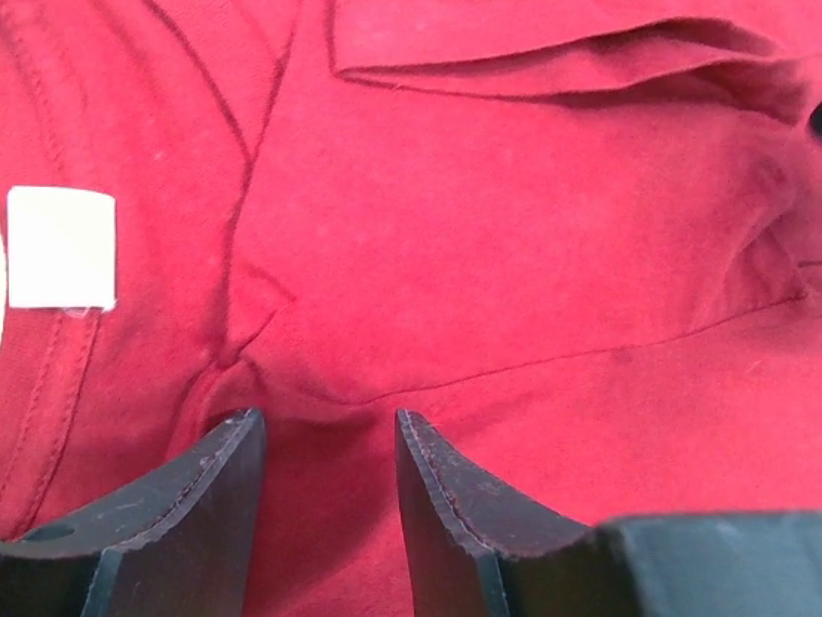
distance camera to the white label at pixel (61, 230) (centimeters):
14.0
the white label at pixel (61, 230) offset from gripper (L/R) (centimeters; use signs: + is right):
-6.4
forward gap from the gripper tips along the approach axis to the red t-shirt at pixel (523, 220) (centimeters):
6.6
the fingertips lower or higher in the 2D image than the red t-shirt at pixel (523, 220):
lower
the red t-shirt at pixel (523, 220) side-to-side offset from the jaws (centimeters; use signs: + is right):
6.0
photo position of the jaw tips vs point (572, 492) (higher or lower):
higher
